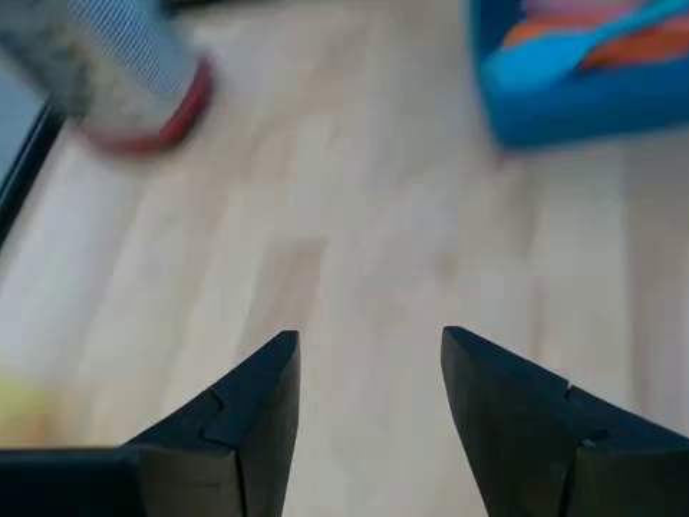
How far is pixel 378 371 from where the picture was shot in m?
0.284

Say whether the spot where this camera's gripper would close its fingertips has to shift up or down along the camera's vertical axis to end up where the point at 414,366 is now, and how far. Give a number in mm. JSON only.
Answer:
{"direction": "down", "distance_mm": 45}

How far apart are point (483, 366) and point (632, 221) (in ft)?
0.799

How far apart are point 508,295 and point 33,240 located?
17.01 inches

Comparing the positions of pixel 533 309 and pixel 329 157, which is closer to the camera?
pixel 533 309

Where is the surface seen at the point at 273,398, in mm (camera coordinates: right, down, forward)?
(-12, 23, 75)

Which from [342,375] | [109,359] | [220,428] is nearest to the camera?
[220,428]

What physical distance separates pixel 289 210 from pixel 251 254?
45mm

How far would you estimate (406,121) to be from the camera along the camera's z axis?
360 mm

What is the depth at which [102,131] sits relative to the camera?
1.356 feet

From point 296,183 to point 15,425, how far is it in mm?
269

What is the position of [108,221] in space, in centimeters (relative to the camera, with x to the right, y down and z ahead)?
(-21.7, -3.4, 41.6)

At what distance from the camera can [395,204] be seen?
13.04 inches

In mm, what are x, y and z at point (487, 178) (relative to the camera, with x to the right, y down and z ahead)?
(96, -54, 317)

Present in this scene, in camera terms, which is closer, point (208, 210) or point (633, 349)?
point (633, 349)

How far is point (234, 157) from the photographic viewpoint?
400mm

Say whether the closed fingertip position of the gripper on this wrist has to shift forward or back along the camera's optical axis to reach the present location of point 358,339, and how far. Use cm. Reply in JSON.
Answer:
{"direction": "forward", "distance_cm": 18.7}

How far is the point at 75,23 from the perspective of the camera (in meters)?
0.324

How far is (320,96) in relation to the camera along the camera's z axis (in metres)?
0.399

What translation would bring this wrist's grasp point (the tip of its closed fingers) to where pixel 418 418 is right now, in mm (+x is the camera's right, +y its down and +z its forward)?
(37, 71, 156)

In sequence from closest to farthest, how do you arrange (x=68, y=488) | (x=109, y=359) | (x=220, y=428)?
(x=68, y=488) → (x=220, y=428) → (x=109, y=359)

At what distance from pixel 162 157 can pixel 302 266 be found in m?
0.197

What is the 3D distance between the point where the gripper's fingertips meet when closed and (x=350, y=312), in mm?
197

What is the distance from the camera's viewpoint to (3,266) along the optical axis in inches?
17.13

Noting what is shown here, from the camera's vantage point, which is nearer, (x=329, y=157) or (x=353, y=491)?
(x=353, y=491)

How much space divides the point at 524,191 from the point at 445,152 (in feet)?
0.206

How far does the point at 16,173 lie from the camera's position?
1.543 feet
